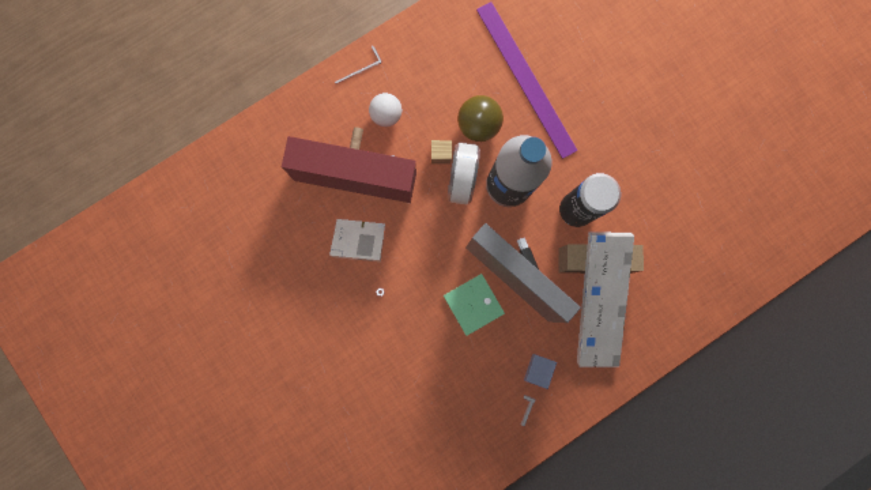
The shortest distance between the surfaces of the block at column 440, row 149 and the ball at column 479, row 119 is 0.8 inches.
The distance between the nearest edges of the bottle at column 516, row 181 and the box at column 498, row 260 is 2.2 inches.
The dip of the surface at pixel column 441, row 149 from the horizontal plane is 0°.
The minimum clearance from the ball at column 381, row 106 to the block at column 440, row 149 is 2.3 inches.
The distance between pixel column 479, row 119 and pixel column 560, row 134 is 5.5 inches.
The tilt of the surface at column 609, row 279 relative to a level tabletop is 24°.
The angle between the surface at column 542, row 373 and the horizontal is 0°.
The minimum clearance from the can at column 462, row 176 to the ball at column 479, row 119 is 0.4 inches.
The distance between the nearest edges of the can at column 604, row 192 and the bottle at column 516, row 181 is 1.8 inches.
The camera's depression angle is 84°.
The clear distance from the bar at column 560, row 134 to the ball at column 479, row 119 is 2.2 inches.
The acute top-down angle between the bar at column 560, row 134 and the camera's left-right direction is 61°.
